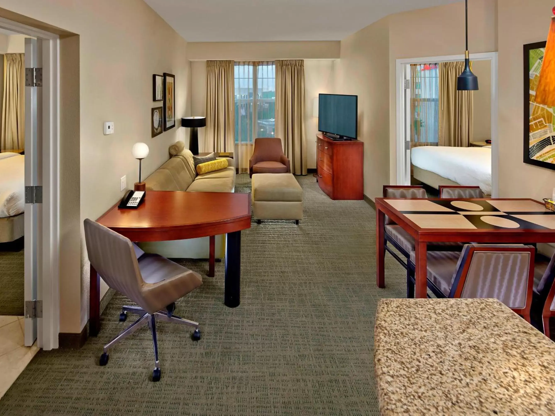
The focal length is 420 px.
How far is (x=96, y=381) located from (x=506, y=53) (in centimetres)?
395

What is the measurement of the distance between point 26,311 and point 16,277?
1.31m

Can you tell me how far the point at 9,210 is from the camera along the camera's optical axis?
404cm

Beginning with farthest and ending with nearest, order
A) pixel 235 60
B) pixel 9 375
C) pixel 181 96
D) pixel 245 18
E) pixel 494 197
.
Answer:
pixel 235 60, pixel 181 96, pixel 245 18, pixel 494 197, pixel 9 375

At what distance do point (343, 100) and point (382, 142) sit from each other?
1.54 meters

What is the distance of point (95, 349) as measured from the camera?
101 inches

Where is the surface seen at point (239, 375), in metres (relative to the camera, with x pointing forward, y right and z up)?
(2.33, -0.21, -0.92)

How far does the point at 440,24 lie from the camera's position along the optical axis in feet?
15.3

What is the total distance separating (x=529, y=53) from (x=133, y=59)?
10.7ft

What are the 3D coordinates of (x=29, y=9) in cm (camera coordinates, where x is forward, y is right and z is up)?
(193, -115, 92)

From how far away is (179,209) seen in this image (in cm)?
301

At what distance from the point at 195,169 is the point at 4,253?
3.06 meters

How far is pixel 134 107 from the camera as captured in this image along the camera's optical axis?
3.83m

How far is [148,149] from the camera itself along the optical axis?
397 centimetres

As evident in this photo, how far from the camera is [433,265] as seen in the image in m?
2.70

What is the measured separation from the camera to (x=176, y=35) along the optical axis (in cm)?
641

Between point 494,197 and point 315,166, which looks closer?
point 494,197

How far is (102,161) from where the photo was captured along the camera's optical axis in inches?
115

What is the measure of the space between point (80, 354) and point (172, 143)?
4.31 meters

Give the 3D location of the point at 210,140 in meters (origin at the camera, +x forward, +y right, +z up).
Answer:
(8.85, -1.42, 1.42)

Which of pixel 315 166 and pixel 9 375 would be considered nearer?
pixel 9 375

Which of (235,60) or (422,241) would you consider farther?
(235,60)

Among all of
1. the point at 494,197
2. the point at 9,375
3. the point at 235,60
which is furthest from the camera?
the point at 235,60
